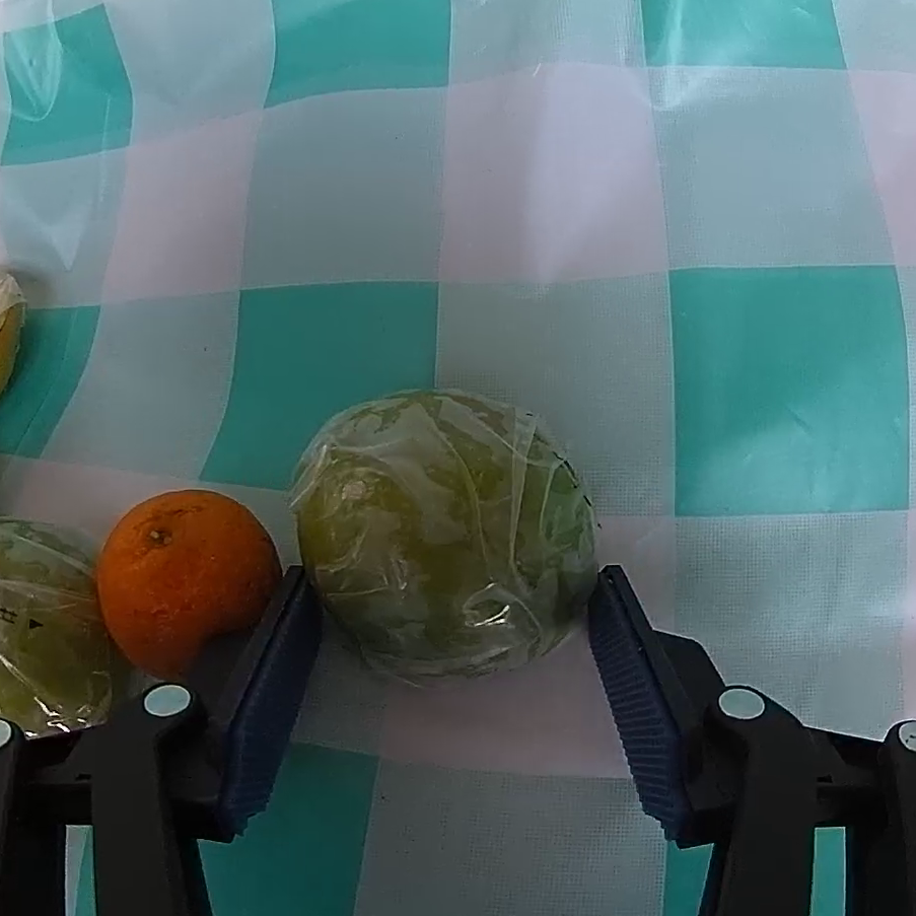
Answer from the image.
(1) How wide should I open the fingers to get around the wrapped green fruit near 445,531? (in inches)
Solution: 2.0 in, roughly.
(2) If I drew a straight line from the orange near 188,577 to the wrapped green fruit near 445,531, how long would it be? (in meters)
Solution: Just about 0.047 m.
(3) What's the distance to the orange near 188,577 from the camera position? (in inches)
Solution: Roughly 4.0 in from the viewpoint.
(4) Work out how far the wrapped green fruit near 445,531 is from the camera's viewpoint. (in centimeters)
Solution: Estimated at 9.7 cm.
